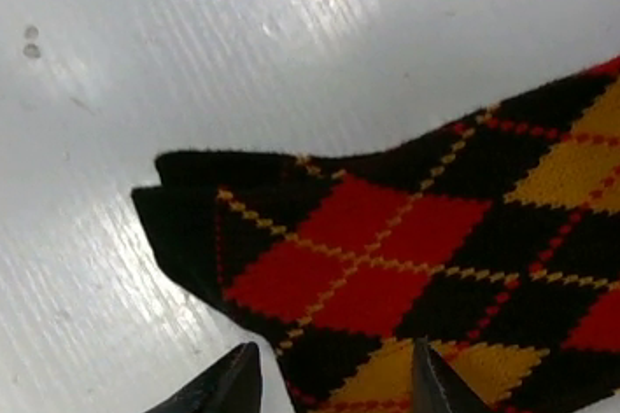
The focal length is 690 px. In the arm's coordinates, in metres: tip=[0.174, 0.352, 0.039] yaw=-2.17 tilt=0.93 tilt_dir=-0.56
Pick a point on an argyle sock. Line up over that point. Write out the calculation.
Argyle sock: pixel (519, 247)
Spot straight below the gripper: (338, 359)
Offset right in the picture ≈ 0.042 m
Offset up in the picture ≈ 0.027 m
Picture right, in the arm's axes = (cos(yaw), sin(yaw)) = (cos(-2.17), sin(-2.17)) = (-0.564, -0.826)
Picture up, in the arm's axes = (-sin(yaw), cos(yaw)) = (0.826, -0.564)
Move = offset right × picture right + offset up × picture up = 0.042 × (-0.564, -0.826) + 0.027 × (0.826, -0.564) = (-0.001, -0.050) m
Goal = tip + move = (0.174, 0.352) + (-0.001, -0.050) = (0.173, 0.302) m
Length of the move = √((-0.001)² + (-0.050)²) = 0.050 m
Lined up before moving (within 0.02 m)? 0.050 ≥ 0.02, so no
